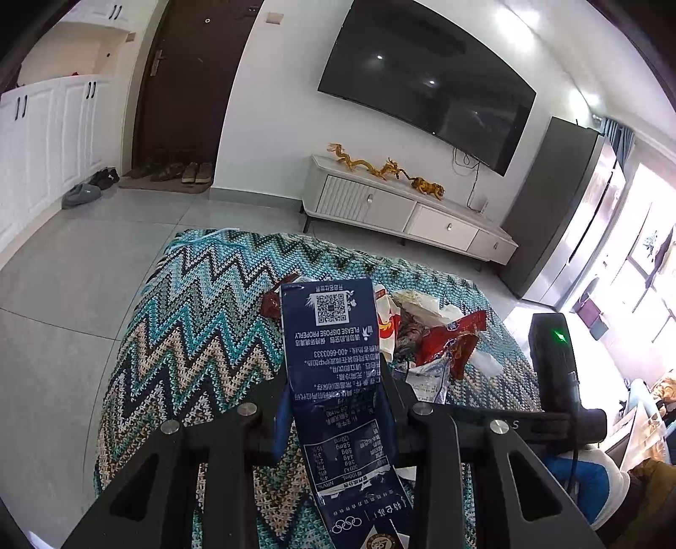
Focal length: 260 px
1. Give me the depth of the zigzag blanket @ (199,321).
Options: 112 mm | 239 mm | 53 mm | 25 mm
239 mm
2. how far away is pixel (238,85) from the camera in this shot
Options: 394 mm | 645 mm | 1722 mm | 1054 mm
1054 mm
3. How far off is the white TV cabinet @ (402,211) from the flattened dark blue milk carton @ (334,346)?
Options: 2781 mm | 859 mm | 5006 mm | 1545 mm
1545 mm
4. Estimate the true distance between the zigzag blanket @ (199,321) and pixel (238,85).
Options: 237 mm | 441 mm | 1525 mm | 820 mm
1525 mm
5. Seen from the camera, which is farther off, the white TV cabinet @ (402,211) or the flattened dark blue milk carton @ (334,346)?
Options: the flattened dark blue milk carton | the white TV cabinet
the white TV cabinet
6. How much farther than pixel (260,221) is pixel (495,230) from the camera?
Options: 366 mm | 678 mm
366 mm
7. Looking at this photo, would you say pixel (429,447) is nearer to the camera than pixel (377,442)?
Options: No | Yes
Yes
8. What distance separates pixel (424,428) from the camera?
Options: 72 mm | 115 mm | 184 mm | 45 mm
72 mm
